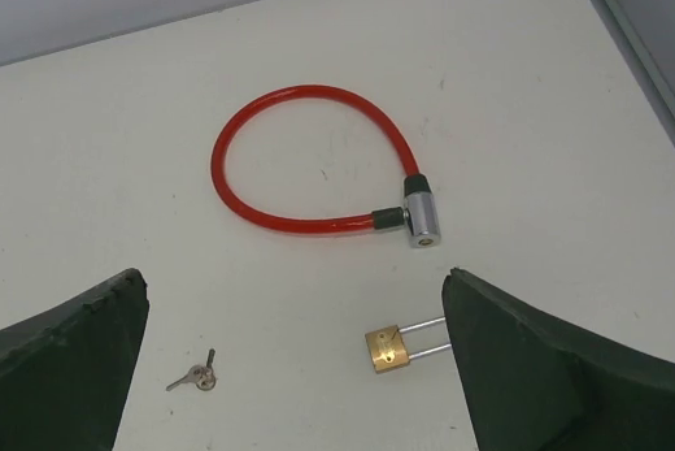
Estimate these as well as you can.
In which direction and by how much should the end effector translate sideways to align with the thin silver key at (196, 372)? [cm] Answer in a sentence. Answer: Measured left/right from the fingertips, the thin silver key at (196, 372) sits 8.2 cm to the left.
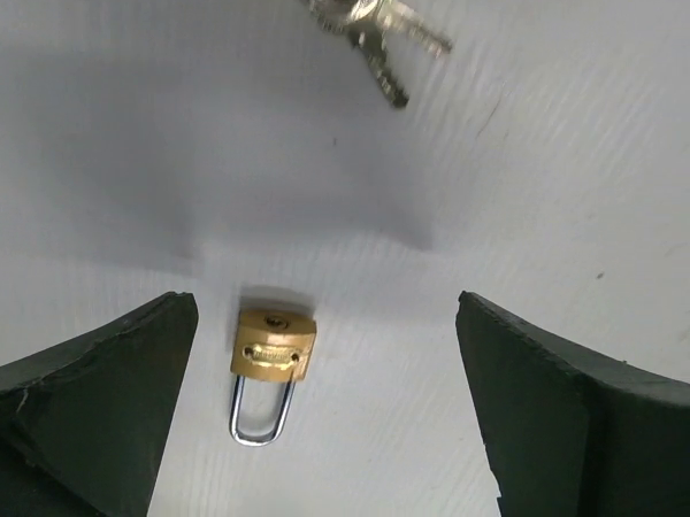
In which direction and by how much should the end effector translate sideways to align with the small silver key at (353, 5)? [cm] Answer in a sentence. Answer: Measured left/right from the fingertips, the small silver key at (353, 5) sits 0.8 cm to the right.
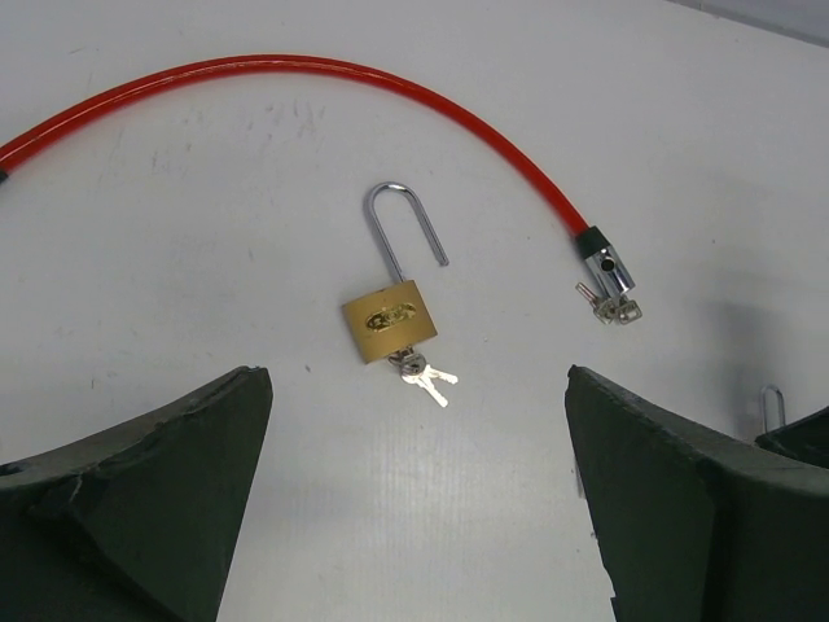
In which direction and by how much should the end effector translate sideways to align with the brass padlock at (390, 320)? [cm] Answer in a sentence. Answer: Measured left/right from the fingertips, the brass padlock at (390, 320) sits 1.9 cm to the left.
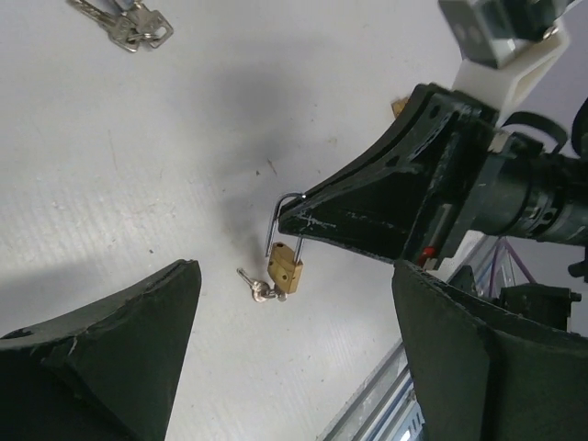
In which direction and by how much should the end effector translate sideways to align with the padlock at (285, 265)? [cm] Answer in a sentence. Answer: Measured left/right from the fingertips, the padlock at (285, 265) sits 0.7 cm to the left.
